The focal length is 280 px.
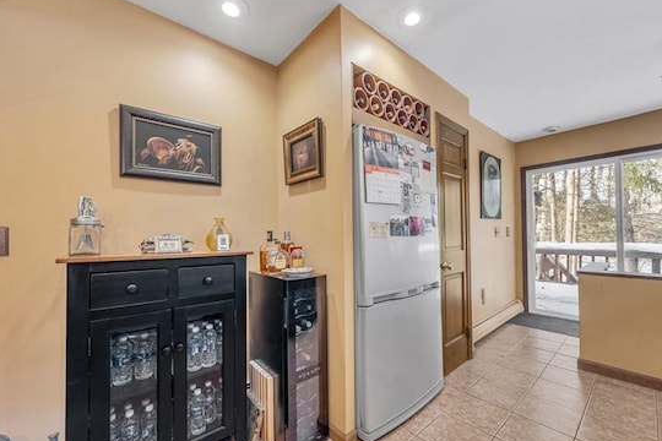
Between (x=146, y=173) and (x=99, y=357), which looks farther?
(x=146, y=173)

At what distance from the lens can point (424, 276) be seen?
77.2 inches

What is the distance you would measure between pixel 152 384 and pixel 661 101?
16.1ft

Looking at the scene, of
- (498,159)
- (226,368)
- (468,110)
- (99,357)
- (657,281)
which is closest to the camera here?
(99,357)

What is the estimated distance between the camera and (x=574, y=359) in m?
2.50

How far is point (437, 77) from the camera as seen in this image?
2.44 meters

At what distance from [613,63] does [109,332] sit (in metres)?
3.81

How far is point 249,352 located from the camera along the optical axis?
202 centimetres

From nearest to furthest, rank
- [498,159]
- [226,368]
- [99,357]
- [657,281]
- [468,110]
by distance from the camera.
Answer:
[99,357] → [226,368] → [657,281] → [468,110] → [498,159]

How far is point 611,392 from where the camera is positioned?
197cm

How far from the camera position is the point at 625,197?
3.16 metres

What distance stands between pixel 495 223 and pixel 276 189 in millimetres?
2982

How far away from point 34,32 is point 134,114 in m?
0.50

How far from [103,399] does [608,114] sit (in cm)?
497

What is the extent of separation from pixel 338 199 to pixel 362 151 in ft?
1.02

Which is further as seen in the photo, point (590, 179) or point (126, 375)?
point (590, 179)

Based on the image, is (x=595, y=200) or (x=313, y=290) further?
(x=595, y=200)

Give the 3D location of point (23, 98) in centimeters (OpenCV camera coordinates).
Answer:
(-145, -58, 148)

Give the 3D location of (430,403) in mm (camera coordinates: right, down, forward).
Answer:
(730, 1323, 1963)

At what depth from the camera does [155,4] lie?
1.76 metres

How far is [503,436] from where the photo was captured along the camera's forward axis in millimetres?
1589

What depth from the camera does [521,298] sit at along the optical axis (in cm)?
399

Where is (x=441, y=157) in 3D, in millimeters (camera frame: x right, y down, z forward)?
(973, -540, 2408)
